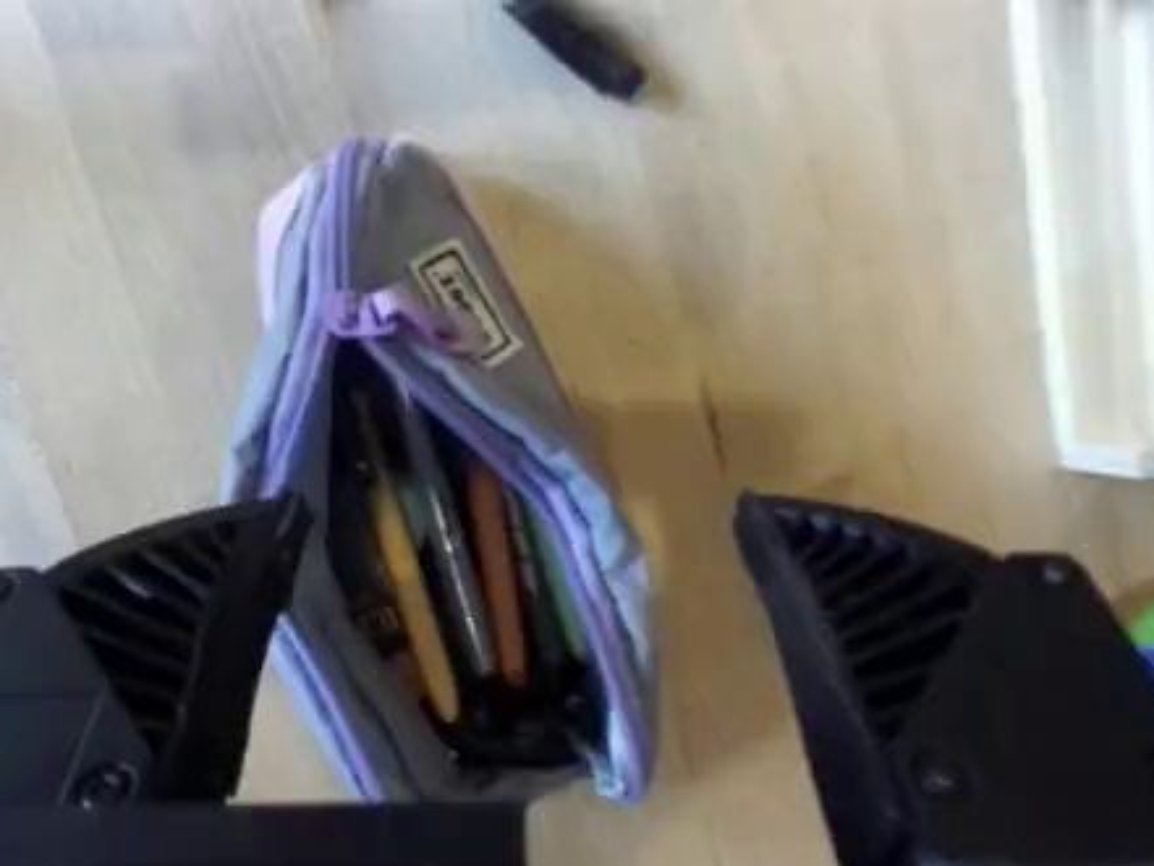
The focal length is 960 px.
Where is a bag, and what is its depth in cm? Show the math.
Pixel: (498, 731)
Opposite edges: (263, 212), (546, 787)
Span in pixels = √((546 − 263)² + (787 − 212)²) = 641 px
True span ≈ 21.5 cm
Distance from the camera = focal length × true span / span in pixels = 960 × 21.5 / 641 = 32.2 cm
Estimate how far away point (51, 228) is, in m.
0.330
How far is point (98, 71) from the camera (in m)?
0.328
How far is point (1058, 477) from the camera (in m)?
0.366
